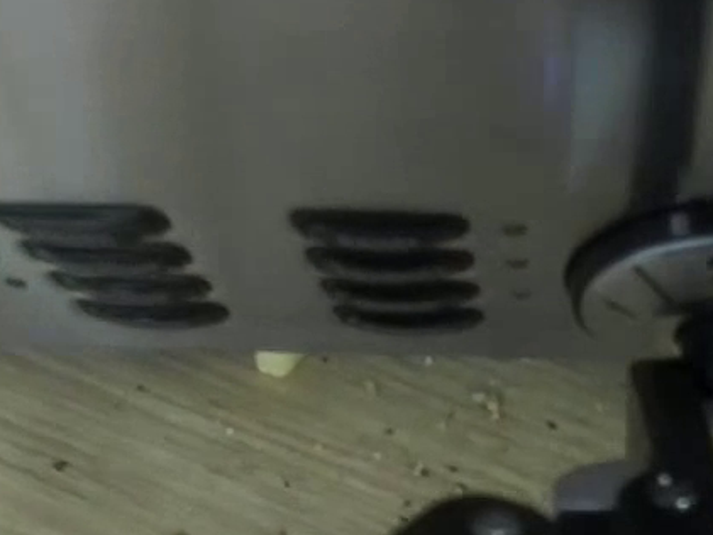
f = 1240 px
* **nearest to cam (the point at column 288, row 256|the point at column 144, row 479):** point at column 288, row 256
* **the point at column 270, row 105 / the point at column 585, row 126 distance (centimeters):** 3.2
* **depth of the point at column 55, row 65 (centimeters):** 12.5
